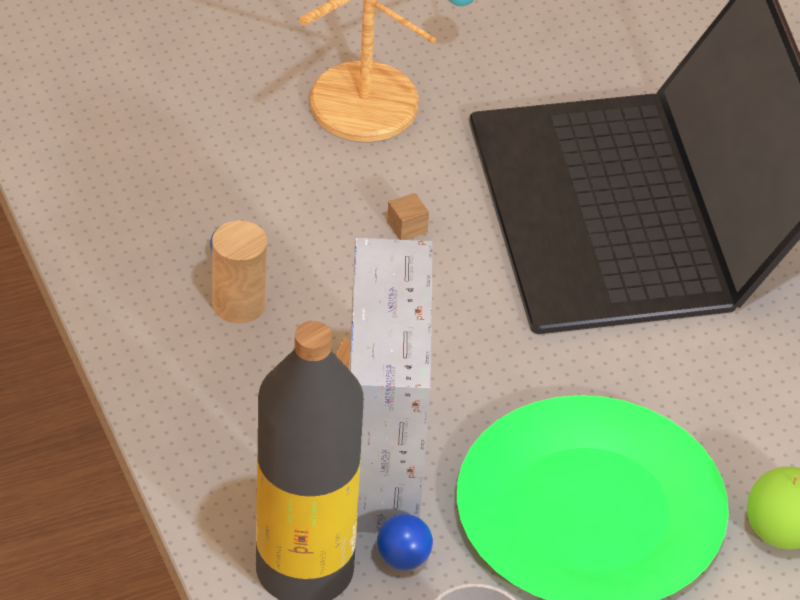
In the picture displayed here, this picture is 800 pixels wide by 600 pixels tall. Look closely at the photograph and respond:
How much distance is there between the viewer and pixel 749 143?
283.2cm

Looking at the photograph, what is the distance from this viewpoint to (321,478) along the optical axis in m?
2.415

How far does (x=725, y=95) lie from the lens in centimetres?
288.6

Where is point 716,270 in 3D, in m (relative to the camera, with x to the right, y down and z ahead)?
(0.310, -0.029, 2.826)

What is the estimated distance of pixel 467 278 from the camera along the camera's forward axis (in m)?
2.820

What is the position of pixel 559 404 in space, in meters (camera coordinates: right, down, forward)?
(0.149, 0.098, 2.695)

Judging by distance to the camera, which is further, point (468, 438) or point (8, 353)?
point (8, 353)

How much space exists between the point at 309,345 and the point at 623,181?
0.658 m

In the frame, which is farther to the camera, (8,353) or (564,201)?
(8,353)

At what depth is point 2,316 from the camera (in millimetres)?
3573

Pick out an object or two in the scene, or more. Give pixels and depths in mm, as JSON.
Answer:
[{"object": "laptop", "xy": [655, 184], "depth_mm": 2903}, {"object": "block", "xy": [408, 217], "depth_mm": 2831}]

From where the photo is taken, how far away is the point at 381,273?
254.1cm

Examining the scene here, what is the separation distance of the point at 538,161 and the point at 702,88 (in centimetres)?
18.2

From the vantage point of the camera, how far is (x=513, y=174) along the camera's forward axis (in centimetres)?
290.3

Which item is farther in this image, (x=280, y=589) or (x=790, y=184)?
(x=790, y=184)

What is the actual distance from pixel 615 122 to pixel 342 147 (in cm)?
28.2

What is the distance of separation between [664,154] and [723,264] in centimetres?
16.1

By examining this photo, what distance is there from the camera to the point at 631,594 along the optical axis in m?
2.552
